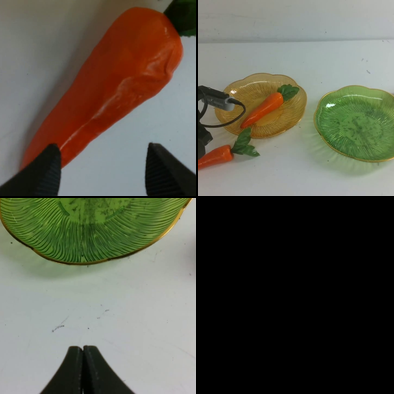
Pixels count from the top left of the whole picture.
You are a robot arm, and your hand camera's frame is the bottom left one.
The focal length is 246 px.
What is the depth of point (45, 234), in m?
0.328
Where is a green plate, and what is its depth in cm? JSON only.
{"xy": [47, 238], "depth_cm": 32.5}
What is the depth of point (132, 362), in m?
0.279
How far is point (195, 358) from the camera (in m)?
0.267
